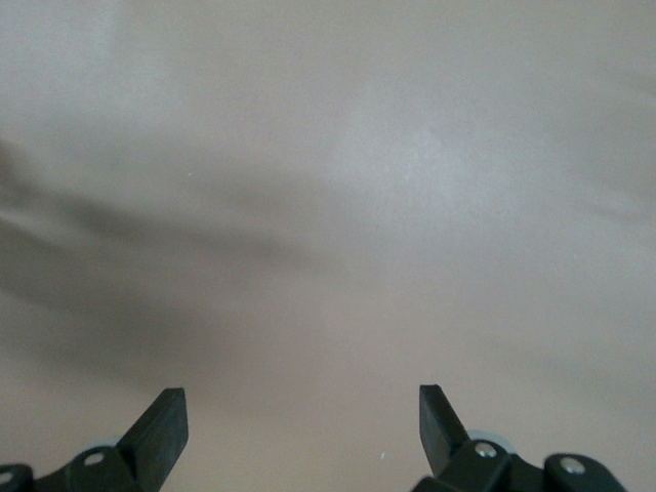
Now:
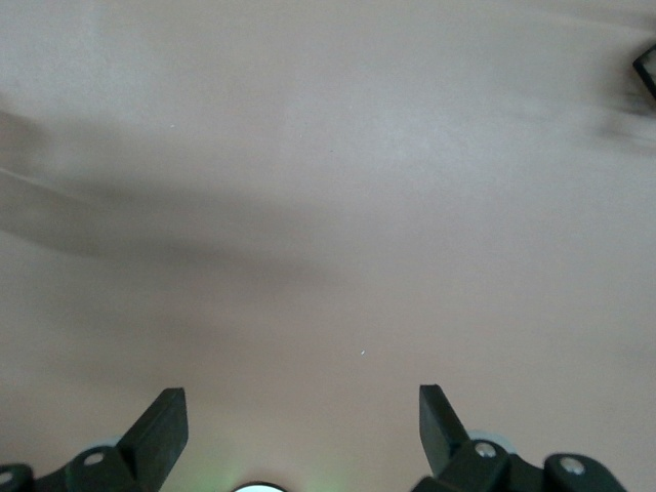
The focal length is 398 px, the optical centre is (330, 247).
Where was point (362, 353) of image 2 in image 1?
[380, 450]
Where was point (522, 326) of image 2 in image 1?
[567, 441]
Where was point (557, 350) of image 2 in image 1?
hidden
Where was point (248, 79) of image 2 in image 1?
[287, 126]
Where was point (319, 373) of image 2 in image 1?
[327, 467]
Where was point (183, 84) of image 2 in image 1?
[209, 122]
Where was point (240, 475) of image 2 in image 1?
out of view
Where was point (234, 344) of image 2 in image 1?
[232, 425]
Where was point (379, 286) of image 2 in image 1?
[410, 380]
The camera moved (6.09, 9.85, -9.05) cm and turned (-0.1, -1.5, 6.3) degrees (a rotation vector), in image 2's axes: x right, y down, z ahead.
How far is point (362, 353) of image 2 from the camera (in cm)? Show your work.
Same point in image 1: (380, 450)
Lens distortion: small
With the camera's turn undone = (380, 450) rotated by (0.1, 1.5, -6.3) degrees = (413, 443)
Disparity in y = 443 - 353 = 90 px
Pixels from centre = 443 - 247 = 196 px
Depth = (focal length * move down - pixels from centre * move ahead) / disparity = (398 * 9.85 - 196 * (-9.05)) / 90 = (3920.3 - (-1773.8)) / 90 = 5694.1 / 90 = 63.3 cm
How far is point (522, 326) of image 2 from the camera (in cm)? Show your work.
Same point in image 1: (567, 441)
Lens distortion: small
With the camera's turn undone = (567, 441) rotated by (0.1, 1.5, -6.3) degrees = (601, 415)
Disparity in y = 415 - 326 = 89 px
Pixels from centre = 415 - 247 = 168 px
Depth = (focal length * move down - pixels from centre * move ahead) / disparity = (398 * 9.85 - 168 * (-9.05)) / 89 = (3920.3 - (-1520.4)) / 89 = 5440.7 / 89 = 61.1 cm
